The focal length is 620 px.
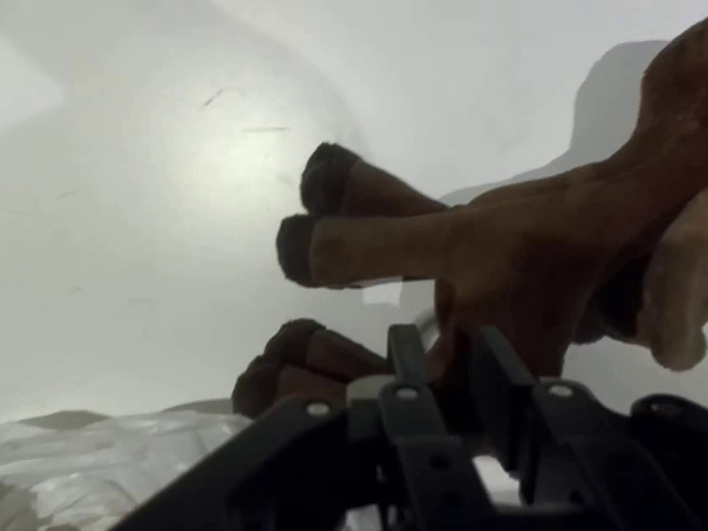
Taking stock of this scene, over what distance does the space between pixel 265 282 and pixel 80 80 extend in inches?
5.04

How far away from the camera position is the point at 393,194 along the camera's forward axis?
0.772 ft

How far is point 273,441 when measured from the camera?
10.8 cm

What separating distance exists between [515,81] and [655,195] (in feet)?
0.361

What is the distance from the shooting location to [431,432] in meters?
0.111

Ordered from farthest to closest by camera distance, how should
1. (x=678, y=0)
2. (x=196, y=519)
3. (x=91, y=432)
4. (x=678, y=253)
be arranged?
(x=91, y=432) > (x=678, y=0) > (x=678, y=253) > (x=196, y=519)

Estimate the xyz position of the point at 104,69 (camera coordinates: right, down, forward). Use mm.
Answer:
(-116, -91, 288)

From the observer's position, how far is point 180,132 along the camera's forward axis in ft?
0.939

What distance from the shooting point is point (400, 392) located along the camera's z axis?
127mm

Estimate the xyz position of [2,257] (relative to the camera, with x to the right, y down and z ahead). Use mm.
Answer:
(-173, -4, 301)

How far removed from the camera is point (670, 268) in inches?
6.77

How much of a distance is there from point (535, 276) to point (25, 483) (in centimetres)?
23.3

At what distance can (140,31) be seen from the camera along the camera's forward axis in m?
0.284

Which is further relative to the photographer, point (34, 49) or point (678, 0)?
point (34, 49)

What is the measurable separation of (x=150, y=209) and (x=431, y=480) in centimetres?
23.2

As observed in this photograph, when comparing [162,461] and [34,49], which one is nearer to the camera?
[162,461]

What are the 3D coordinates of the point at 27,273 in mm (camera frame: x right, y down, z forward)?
(-160, 4, 300)

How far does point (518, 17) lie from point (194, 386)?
220 mm

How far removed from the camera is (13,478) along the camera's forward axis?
26.6cm

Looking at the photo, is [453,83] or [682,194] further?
[453,83]

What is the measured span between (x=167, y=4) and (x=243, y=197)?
0.093 metres

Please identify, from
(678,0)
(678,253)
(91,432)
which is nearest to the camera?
(678,253)

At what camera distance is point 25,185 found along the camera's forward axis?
29.6 cm
